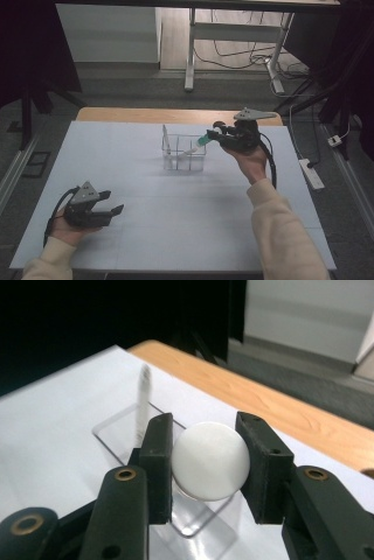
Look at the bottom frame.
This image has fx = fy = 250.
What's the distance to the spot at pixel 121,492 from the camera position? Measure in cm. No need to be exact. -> 6
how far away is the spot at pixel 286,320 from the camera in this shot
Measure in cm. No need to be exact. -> 161
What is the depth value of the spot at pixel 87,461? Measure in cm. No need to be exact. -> 34
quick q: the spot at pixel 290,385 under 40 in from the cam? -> no
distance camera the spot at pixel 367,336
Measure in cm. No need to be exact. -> 138
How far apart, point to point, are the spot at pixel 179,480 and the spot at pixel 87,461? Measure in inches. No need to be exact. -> 11
